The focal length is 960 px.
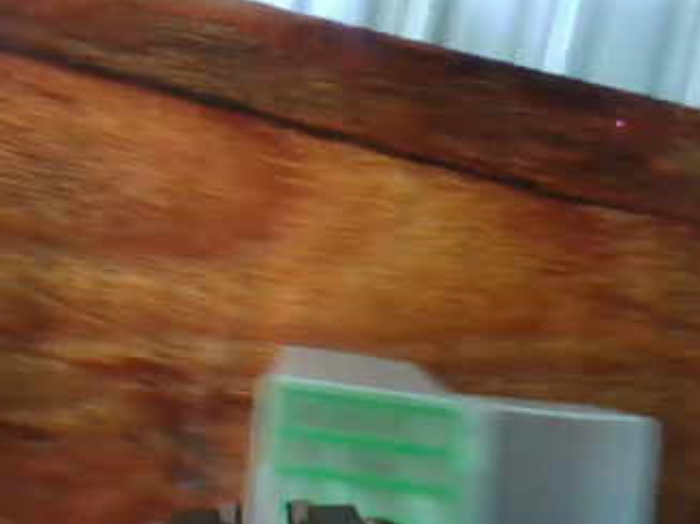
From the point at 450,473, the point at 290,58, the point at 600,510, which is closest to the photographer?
the point at 450,473

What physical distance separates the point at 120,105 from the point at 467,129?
0.647ft

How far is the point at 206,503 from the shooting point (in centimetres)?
55.3

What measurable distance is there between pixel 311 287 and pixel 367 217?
0.168 feet

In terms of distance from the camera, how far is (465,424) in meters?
0.428

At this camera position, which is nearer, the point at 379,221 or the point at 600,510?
the point at 600,510

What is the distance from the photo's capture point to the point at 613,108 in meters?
0.555

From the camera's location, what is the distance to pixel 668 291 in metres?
0.561

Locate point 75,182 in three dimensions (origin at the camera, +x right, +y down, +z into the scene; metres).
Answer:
(-0.156, -0.045, 0.542)

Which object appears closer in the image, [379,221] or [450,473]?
[450,473]

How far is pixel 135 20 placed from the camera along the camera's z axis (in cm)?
54.0

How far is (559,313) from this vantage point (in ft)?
1.831

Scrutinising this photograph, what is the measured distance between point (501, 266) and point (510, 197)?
1.54 inches

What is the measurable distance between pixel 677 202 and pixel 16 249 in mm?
375

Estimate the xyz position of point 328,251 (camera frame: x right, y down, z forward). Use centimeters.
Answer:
(-1.2, -0.6, 55.0)

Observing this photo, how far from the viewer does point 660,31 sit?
1.829 feet

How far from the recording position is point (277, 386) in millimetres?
420

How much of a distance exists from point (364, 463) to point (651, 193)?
0.814ft

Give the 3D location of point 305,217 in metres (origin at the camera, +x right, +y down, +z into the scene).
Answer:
(-0.026, -0.026, 0.549)

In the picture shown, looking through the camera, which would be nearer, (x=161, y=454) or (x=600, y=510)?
(x=600, y=510)

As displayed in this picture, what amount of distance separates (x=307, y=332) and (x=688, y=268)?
21.7 centimetres

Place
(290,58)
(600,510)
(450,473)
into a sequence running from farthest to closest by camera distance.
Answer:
(290,58) > (600,510) > (450,473)

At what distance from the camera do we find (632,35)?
0.557 metres
